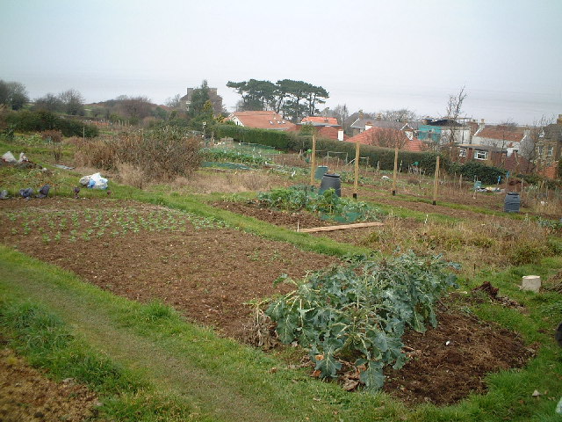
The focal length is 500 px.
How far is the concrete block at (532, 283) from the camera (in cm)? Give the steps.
Edge pixels: (521, 283), (541, 283)
Physical span ≈ 31.9 cm
Span in the image = 541 − 521 = 20 px
Distance = focal length × physical span / span in the image = 500 × 31.9 / 20 = 797.5 cm
